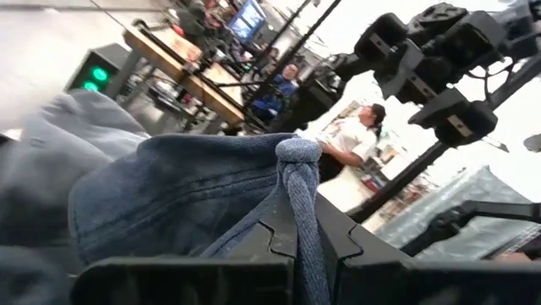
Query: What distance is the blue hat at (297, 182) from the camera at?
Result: Maybe 3.7 inches.
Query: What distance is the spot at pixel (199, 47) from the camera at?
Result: Maybe 72.4 inches.
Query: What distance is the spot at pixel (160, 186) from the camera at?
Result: Maybe 6.2 inches.
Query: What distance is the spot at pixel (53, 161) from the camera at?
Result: Maybe 7.2 inches.
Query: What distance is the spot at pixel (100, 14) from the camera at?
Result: Maybe 138.6 inches.
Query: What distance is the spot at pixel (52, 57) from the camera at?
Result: Maybe 85.7 inches.
